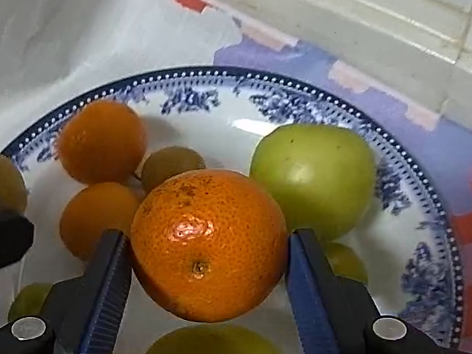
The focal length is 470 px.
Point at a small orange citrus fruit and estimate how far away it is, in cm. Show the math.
Pixel: (102, 139)
Edge pixels: (69, 174), (137, 115)
Apparent span = sqrt((137 - 69)**2 + (174 - 115)**2) = 90 px
Real span ~ 4.0 cm
Distance from the camera = focal length * real span / apparent span = 470 * 4.0 / 90 = 20.9 cm
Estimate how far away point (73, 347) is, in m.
0.072
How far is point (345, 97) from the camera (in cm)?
22.7
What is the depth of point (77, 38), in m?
0.279
